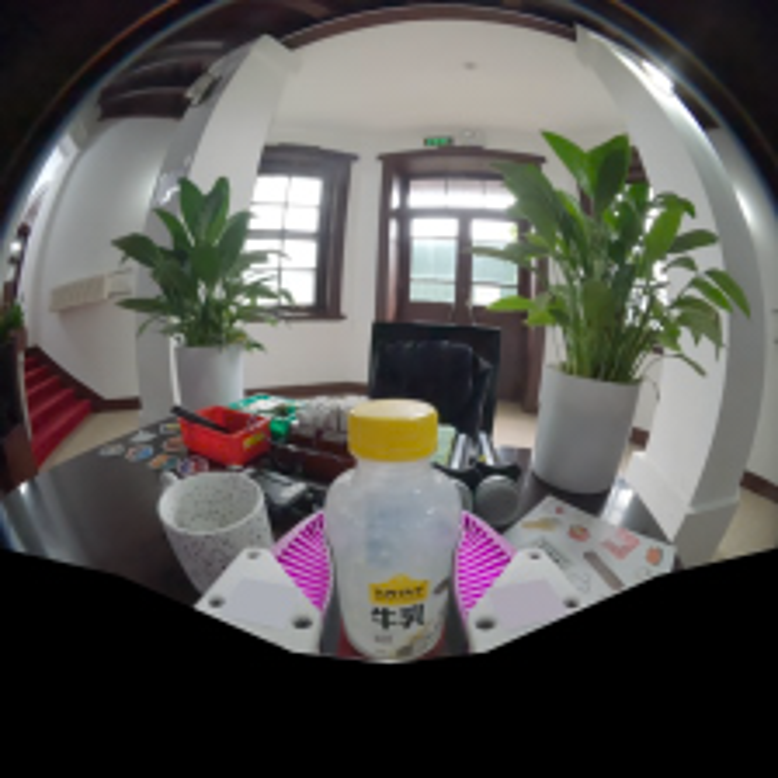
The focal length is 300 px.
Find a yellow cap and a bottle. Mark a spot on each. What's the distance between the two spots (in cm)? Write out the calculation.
Yellow cap: at (383, 432), depth ≈ 9.8 cm
Bottle: at (394, 522), depth ≈ 9.5 cm
Gap in the image plane ≈ 3.1 cm
Depth gap = 9.8 − 9.5 = 0.3 cm
Distance = √(gap in the image plane² + depth gap²) = √(3.1² + 0.3²) = 3.1 cm
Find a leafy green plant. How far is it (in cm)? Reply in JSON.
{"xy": [613, 310], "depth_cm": 28.8}
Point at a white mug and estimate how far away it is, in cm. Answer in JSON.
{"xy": [206, 519], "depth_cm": 22.4}
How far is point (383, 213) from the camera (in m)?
3.057
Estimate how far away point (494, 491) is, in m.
0.273
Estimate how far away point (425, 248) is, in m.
3.369
